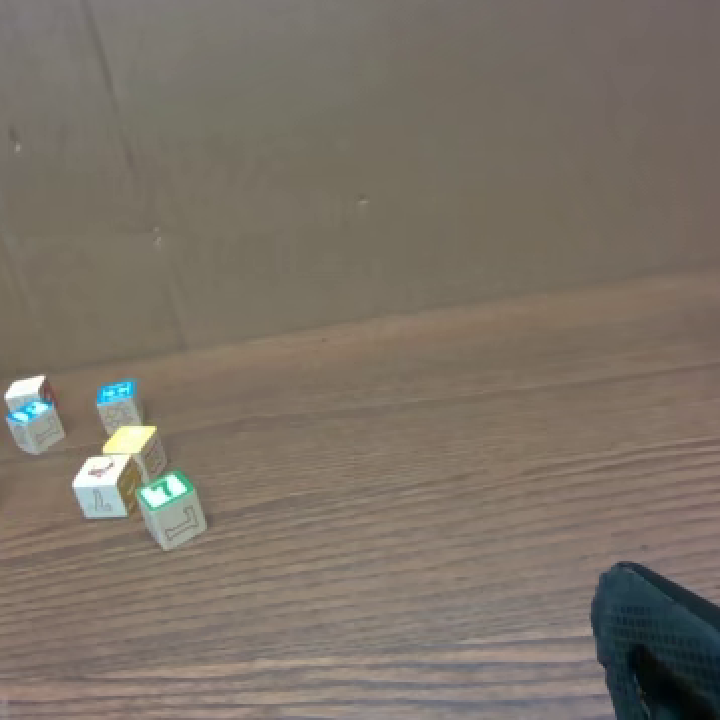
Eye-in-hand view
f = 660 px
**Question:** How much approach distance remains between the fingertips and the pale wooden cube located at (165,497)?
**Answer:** 24 centimeters

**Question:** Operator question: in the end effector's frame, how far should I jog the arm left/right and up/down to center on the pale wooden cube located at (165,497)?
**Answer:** left by 7 centimeters, down by 16 centimeters

